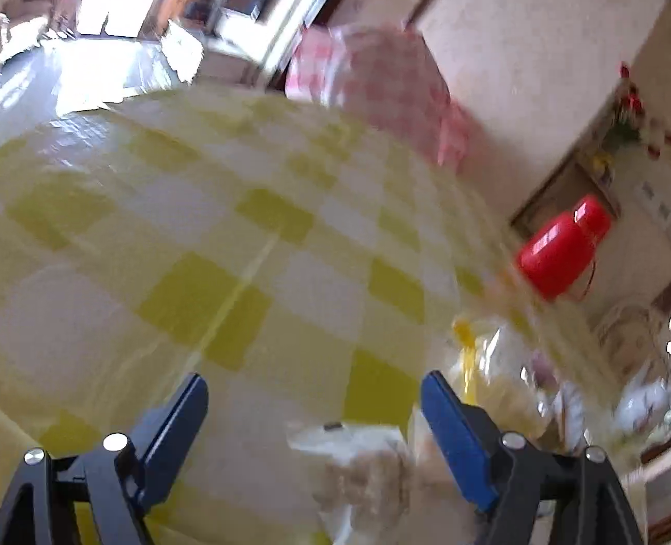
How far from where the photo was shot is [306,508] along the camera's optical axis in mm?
104

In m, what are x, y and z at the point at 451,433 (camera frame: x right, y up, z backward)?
(0.037, -0.049, -0.085)

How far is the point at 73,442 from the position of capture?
0.071 meters

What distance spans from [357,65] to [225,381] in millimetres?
1052

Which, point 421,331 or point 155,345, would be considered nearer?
point 155,345

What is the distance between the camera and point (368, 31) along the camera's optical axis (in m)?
0.857

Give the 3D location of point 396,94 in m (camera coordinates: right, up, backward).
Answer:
(0.215, 0.615, -0.963)

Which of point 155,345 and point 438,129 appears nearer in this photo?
point 155,345

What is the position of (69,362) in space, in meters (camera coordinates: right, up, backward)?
(-0.105, -0.034, -0.089)

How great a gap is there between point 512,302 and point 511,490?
0.426 meters

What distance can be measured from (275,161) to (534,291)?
1.789ft

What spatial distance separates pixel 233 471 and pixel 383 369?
109mm

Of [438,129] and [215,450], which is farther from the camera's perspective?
[438,129]

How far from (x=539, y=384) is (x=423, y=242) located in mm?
204

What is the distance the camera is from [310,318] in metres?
0.181

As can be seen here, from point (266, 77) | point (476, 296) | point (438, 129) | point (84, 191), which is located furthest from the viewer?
point (266, 77)

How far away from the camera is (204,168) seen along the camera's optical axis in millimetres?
227

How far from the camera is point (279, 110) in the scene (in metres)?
0.431

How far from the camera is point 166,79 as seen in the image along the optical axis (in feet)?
7.676

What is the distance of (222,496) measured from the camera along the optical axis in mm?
91

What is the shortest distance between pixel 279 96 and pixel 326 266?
42.5cm

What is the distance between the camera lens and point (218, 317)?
0.483 feet

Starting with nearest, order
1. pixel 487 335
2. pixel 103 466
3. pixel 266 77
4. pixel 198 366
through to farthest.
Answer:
pixel 103 466 → pixel 198 366 → pixel 487 335 → pixel 266 77
